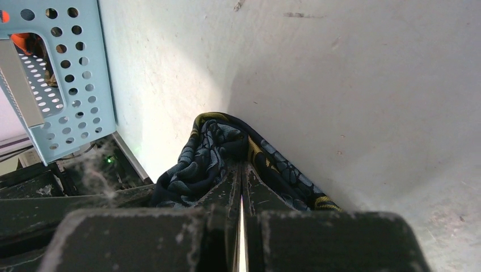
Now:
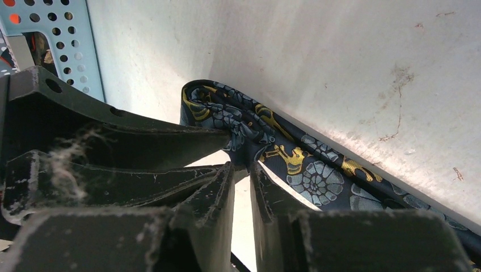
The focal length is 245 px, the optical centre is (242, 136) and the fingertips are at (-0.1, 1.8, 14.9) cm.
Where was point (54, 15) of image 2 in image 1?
[54, 12]
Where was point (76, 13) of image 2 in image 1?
[83, 9]
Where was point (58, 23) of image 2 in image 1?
[59, 21]
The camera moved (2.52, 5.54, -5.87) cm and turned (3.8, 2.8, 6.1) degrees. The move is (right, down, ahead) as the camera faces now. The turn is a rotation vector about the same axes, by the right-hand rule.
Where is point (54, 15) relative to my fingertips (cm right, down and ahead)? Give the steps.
In image 1: (54, 12)
Lens distortion: small
Without the rotation = (54, 12) rotated by (-3.8, -2.8, -6.1) degrees = (28, 48)
Shift in y = 48 - 15 = 33 px
Pixels from centre = 48 - 136 = -88 px
Depth = (focal length * move down - pixels from centre * move ahead) / shift = (245 * 5.54 - (-88) * (-5.87)) / 33 = (1357.3 - 516.56) / 33 = 840.74 / 33 = 25.5 cm
Right of the camera ≈ -19.8 cm
Down from the camera ≈ -12.8 cm
From the fingertips = (right, down, depth) - fingertips = (-19.8, -12.8, 25.5) - (-0.1, 1.8, 14.9) = (-19.7, -14.6, 10.6) cm
Would the fingertips close on that exact spot? no
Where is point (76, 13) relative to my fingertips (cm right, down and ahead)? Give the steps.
In image 1: (83, 9)
Lens distortion: small
Without the rotation = (83, 9) rotated by (-3.8, -2.8, -6.1) degrees = (59, 43)
Shift in y = 43 - 13 = 30 px
Pixels from centre = 43 - 136 = -93 px
Depth = (focal length * move down - pixels from centre * move ahead) / shift = (245 * 5.54 - (-93) * (-5.87)) / 30 = (1357.3 - 545.91) / 30 = 811.39 / 30 = 27.0 cm
Right of the camera ≈ -18.5 cm
Down from the camera ≈ -13.7 cm
From the fingertips = (right, down, depth) - fingertips = (-18.5, -13.7, 27.0) - (-0.1, 1.8, 14.9) = (-18.4, -15.5, 12.1) cm
Would the fingertips close on that exact spot? no
